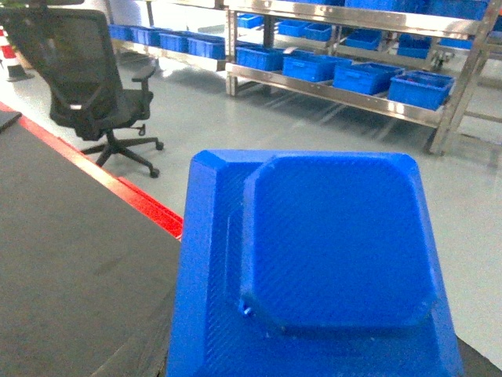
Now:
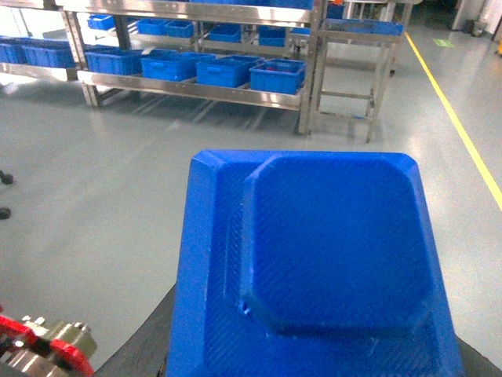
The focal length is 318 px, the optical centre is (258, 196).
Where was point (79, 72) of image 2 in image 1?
[227, 64]
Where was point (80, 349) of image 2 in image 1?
hidden
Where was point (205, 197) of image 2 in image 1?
moved
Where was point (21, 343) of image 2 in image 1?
hidden
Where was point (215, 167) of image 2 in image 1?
moved
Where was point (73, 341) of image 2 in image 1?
hidden
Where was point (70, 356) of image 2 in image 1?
hidden
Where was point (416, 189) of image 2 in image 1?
on the gripper
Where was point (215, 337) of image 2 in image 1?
on the gripper
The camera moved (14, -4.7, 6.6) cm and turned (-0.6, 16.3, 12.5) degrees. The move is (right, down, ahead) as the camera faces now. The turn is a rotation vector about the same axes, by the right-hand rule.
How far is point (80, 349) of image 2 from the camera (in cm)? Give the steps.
Match in image 1: hidden, so can't triangulate
Estimated depth ≈ 38.1 cm
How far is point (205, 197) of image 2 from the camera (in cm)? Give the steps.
Match in image 1: it moved, so can't triangulate
Estimated depth ≈ 6.8 cm
